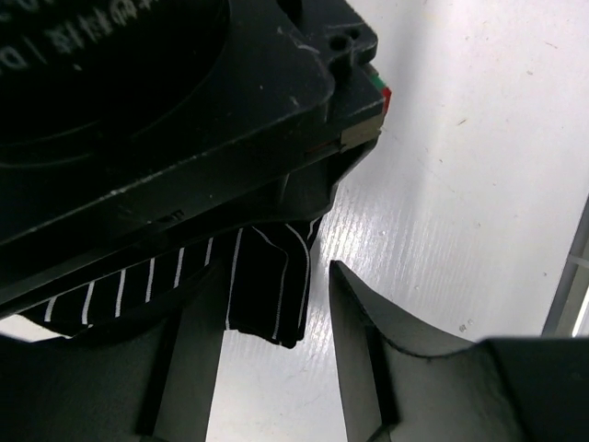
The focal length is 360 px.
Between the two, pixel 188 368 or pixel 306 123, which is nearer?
pixel 306 123

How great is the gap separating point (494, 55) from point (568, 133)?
0.054 meters

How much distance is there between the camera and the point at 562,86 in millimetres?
170

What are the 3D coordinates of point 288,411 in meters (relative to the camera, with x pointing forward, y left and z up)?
(0.188, 0.002, -0.099)

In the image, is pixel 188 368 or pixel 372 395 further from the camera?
pixel 188 368

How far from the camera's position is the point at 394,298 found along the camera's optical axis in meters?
0.182

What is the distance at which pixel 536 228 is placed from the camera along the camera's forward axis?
18.2cm

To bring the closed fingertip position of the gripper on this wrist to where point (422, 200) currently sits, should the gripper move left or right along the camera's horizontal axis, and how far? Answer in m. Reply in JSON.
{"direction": "right", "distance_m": 0.069}

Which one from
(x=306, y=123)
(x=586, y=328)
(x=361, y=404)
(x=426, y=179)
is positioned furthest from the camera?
(x=586, y=328)

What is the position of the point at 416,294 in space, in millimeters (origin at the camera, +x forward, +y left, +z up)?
(182, -63, -36)

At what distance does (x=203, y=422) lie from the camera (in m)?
0.109

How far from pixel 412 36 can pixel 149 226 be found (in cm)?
14.8

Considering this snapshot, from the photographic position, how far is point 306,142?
0.064 meters

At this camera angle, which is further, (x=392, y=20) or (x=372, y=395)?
(x=392, y=20)

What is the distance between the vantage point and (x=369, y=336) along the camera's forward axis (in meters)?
0.075

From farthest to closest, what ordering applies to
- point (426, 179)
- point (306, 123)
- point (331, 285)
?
point (426, 179) → point (331, 285) → point (306, 123)

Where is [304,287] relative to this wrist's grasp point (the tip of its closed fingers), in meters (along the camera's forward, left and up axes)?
(0.012, -0.011, -0.011)

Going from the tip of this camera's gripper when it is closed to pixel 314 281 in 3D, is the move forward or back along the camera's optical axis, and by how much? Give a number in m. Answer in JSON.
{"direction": "forward", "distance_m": 0.026}

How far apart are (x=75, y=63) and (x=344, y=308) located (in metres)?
0.087

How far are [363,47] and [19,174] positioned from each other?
0.203 feet

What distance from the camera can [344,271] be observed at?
0.127 metres

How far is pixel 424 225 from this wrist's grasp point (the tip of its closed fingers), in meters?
0.077

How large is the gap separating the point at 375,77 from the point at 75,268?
0.069 metres

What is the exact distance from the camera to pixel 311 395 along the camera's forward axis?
0.187 meters

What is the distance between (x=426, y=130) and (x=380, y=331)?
12.1cm

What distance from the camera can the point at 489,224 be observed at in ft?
0.587

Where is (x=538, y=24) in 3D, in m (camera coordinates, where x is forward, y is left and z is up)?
(0.164, -0.113, 0.091)
